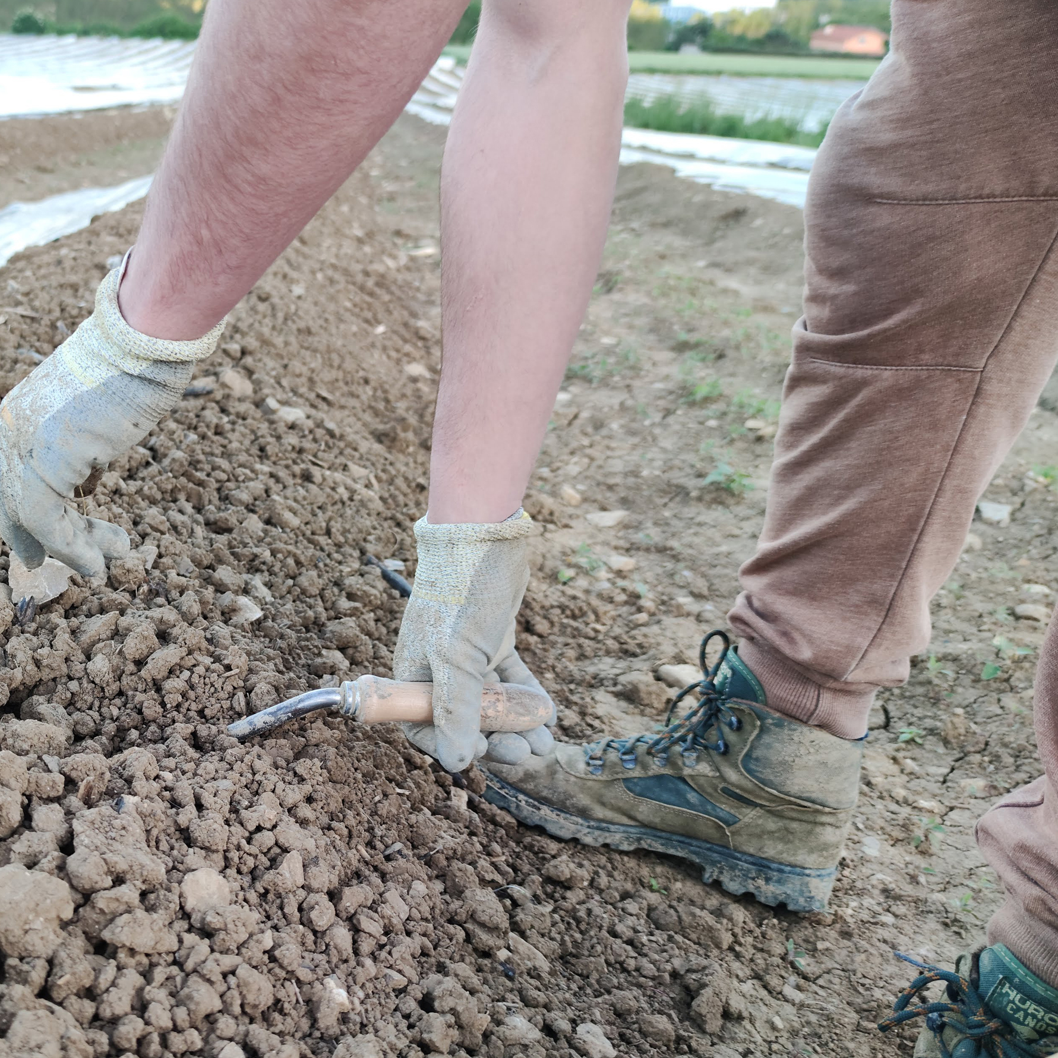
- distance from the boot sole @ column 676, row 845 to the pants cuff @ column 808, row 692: 0.163 m
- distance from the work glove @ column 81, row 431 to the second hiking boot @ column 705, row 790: 0.524 m
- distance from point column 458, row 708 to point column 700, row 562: 0.633 m
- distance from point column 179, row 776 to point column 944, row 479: 0.527 m
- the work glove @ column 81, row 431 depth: 0.737 m
